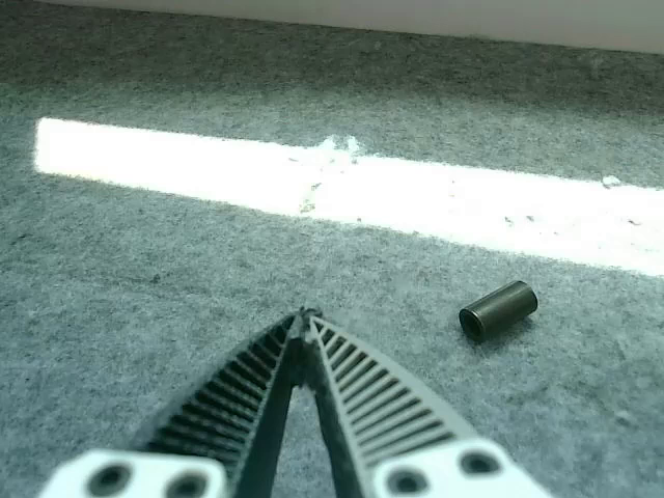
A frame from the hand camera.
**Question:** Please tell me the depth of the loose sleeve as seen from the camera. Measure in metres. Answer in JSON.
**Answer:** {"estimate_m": 0.220}

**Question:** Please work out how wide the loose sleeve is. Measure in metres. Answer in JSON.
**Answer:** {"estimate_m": 0.018}

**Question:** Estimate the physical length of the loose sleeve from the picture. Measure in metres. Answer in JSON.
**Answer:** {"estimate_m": 0.038}

